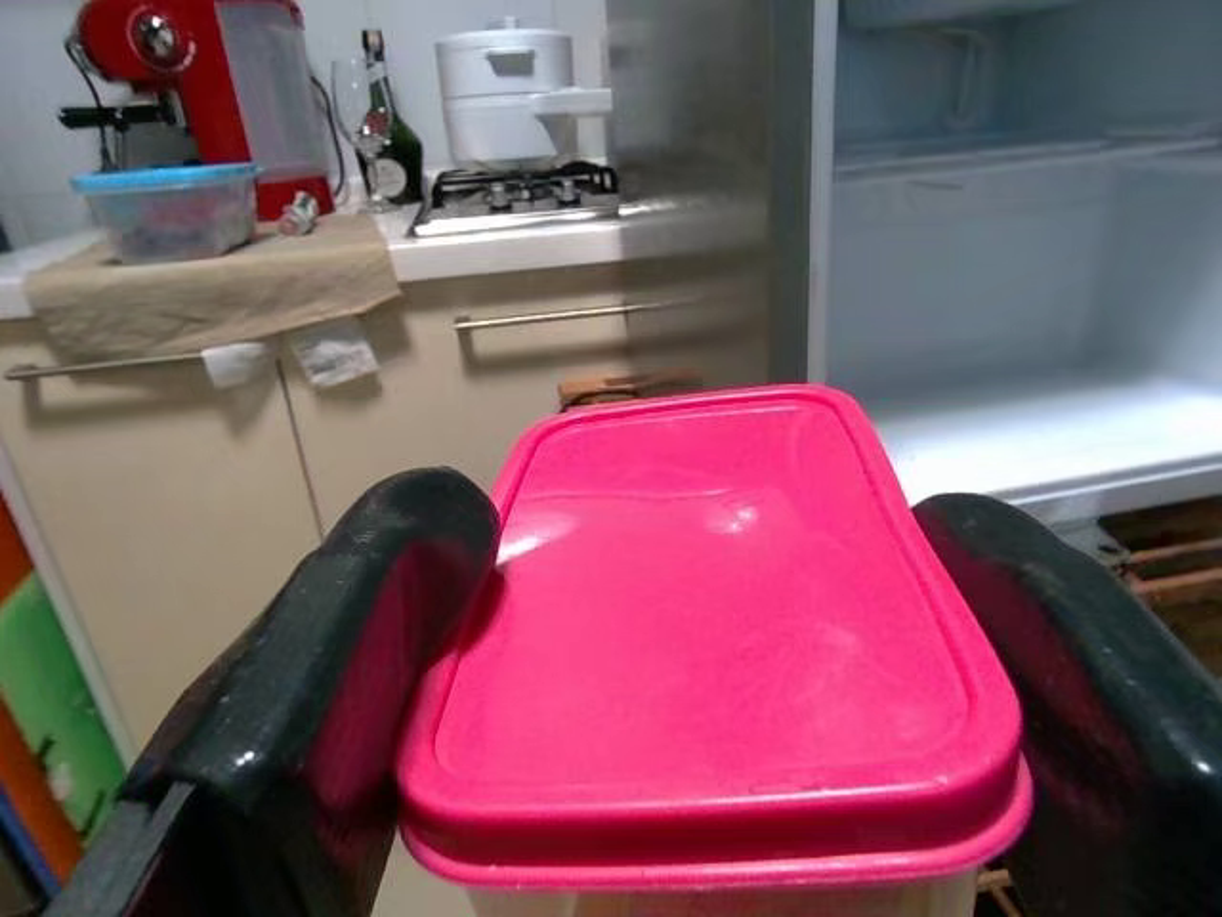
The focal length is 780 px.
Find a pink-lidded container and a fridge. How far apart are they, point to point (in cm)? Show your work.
Pink-lidded container: pixel (718, 696), depth ≈ 7.6 cm
Fridge: pixel (965, 190), depth ≈ 59.4 cm
Difference in the image plane ≈ 34.4 cm
Depth difference = 59.4 - 7.6 = 51.8 cm
Straight-line distance = √(difference in the image plane² + depth difference²) = √(34.4² + 51.8²) = 62.2 cm
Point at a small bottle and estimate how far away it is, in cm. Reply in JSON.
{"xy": [401, 161], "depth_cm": 110.3}
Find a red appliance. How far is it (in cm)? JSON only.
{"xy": [231, 56], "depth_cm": 93.4}
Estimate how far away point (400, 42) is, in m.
1.139
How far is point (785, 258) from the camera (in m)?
0.399
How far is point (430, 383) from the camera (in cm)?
82.7
